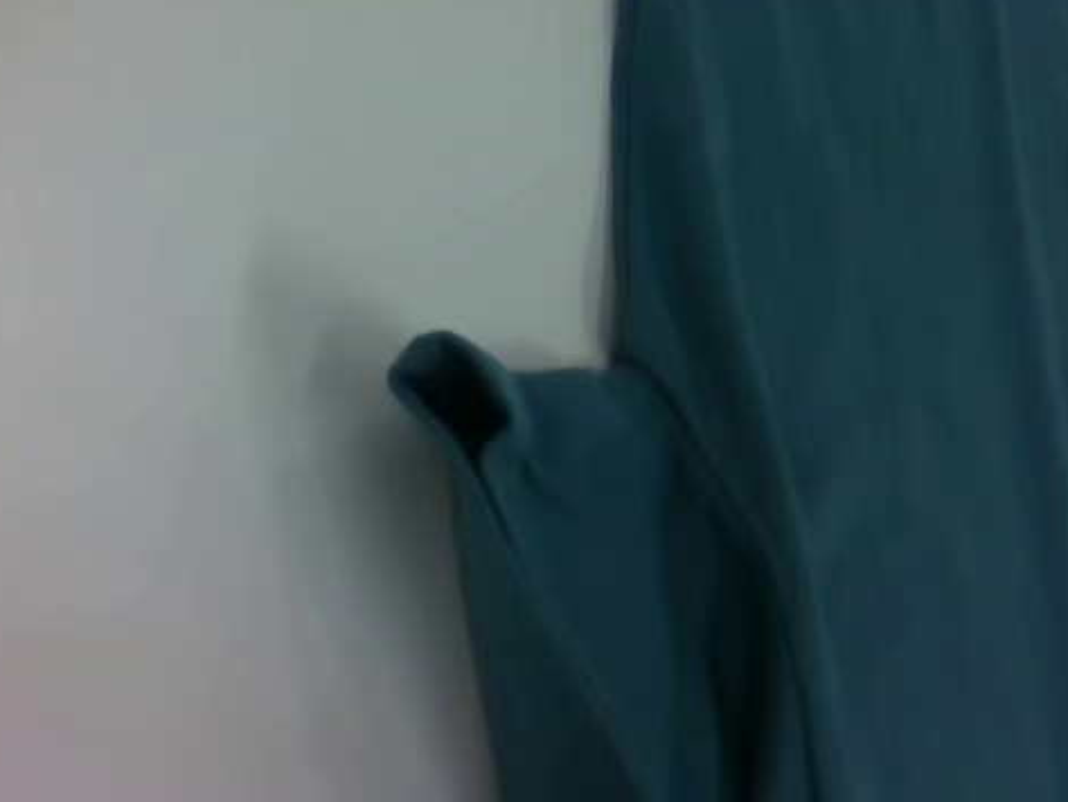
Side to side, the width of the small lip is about 23 mm.
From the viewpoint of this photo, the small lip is 240 mm away.
